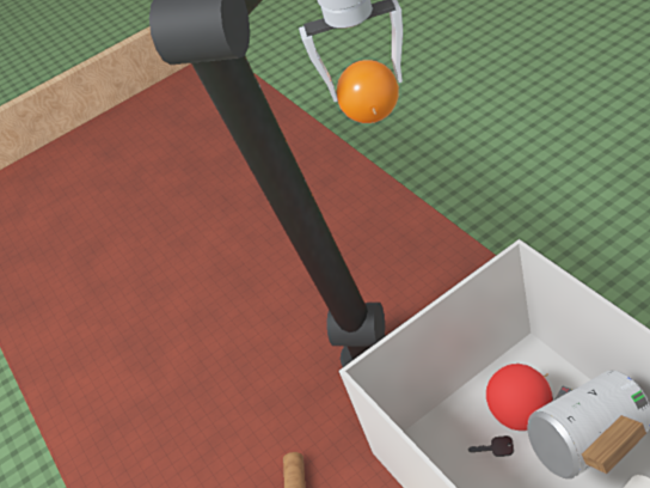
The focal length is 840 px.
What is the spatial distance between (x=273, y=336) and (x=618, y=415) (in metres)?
0.516

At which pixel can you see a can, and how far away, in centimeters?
(584, 420), 81.9 centimeters

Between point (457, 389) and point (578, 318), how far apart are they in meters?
0.186

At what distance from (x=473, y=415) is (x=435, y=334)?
129 millimetres

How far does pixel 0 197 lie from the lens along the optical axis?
160.9 centimetres

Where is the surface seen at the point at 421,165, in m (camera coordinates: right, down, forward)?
(0.284, -0.231, 2.479)

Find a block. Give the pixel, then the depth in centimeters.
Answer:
[614, 444], 79.6 centimeters

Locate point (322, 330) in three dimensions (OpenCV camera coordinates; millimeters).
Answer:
(-4, 121, 1175)

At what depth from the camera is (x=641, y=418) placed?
84.0 cm

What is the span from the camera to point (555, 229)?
2167mm

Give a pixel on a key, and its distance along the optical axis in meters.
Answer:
(496, 446), 0.970 meters

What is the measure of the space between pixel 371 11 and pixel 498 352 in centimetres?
45.2

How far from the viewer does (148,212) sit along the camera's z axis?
1463 mm

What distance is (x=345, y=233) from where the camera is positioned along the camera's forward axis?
1299 mm

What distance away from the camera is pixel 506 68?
8.879 feet

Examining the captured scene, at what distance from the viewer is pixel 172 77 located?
176.3 centimetres

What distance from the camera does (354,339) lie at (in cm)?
102.3
